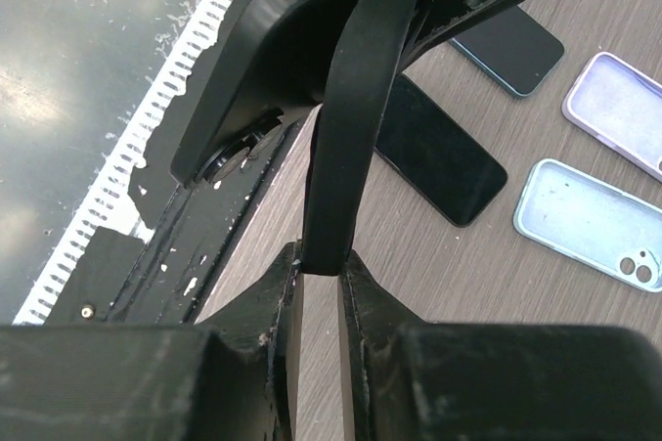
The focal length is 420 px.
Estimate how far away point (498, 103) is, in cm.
40.0
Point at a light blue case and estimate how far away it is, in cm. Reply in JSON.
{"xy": [588, 220], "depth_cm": 39.1}
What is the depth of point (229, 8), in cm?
39.3
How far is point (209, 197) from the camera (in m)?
0.38
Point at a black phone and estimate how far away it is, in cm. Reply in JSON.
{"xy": [438, 157], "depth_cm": 38.6}
